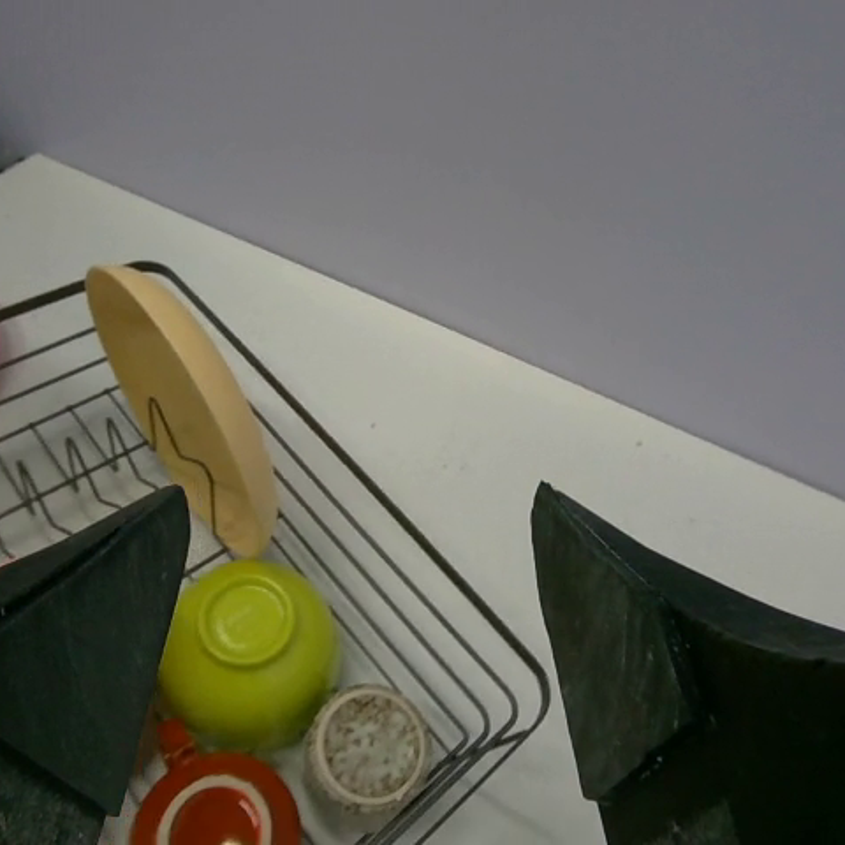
Prompt: When the lime-green bowl at <252, 650> is dragged toward the photo's centre, which side of it leads, right or left?
A. right B. left
Response: A

Prompt: With the camera turning rightward, would whatever is at the centre of the current view leave the shot earlier or later than the lime-green bowl at <252, 650>?
A. earlier B. later
Response: B

